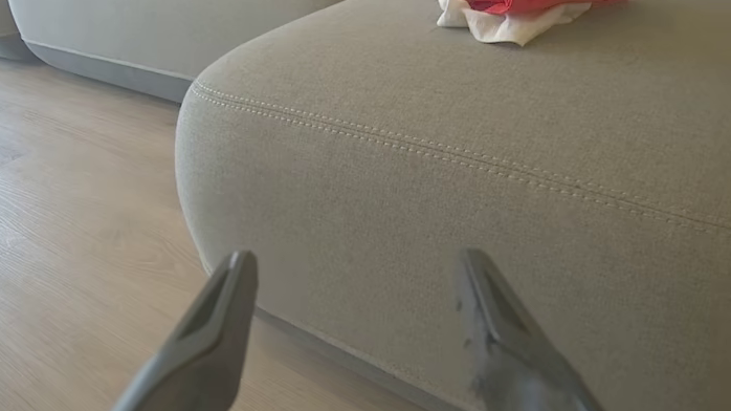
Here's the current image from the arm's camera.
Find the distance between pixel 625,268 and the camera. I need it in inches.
about 11.7 in
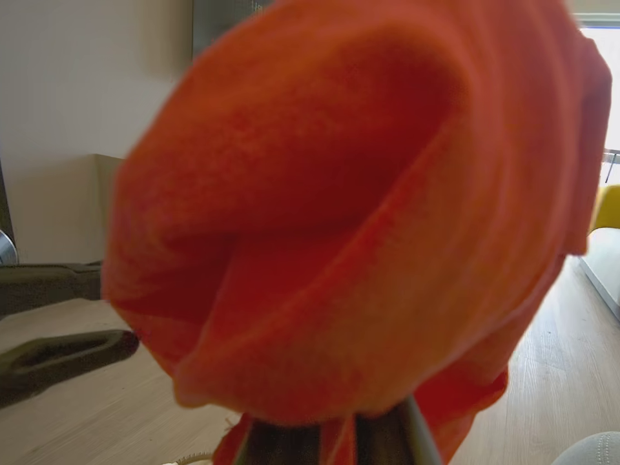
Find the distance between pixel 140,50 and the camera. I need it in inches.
about 54.7 in
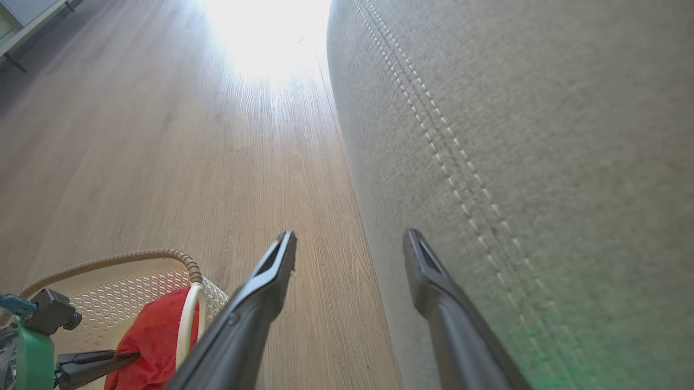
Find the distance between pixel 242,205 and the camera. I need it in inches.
about 21.0 in
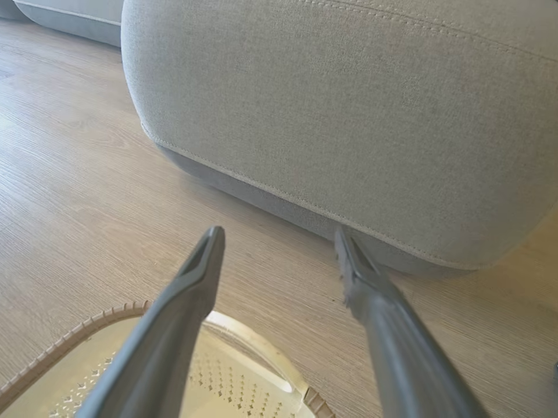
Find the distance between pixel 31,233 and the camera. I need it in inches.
about 17.6 in
